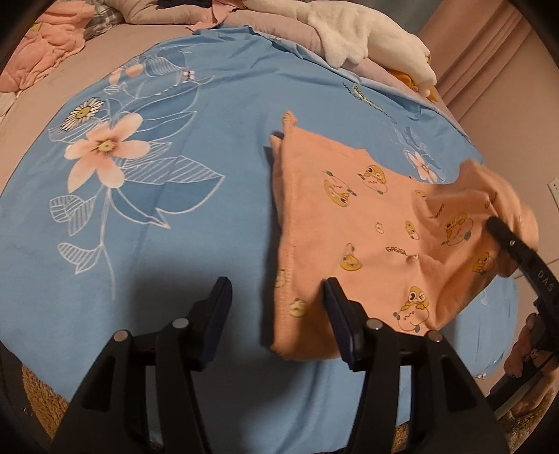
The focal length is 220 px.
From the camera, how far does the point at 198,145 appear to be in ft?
0.610

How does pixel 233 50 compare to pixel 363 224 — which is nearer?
pixel 363 224

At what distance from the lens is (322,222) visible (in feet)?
0.502

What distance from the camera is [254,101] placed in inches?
9.67

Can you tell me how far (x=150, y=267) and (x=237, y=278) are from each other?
6.2cm

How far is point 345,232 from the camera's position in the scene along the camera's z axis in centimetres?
15.9

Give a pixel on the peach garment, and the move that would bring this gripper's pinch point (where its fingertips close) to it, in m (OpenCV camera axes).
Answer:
[377,224], offset (0.088, -0.039, 0.051)

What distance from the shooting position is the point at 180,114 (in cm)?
19.6

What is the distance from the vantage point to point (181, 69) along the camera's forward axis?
0.232 m

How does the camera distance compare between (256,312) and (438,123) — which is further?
(438,123)

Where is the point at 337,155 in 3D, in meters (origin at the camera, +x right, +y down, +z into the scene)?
(0.062, -0.079, 0.217)

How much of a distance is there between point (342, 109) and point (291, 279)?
0.333m

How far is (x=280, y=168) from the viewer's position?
6.85 inches

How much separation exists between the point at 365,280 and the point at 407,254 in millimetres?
66

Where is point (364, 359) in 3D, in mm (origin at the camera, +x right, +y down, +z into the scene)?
(31, 48, 64)

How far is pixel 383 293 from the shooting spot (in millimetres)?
144

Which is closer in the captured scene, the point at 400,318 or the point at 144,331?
the point at 144,331

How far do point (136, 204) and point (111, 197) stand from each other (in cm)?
2.5
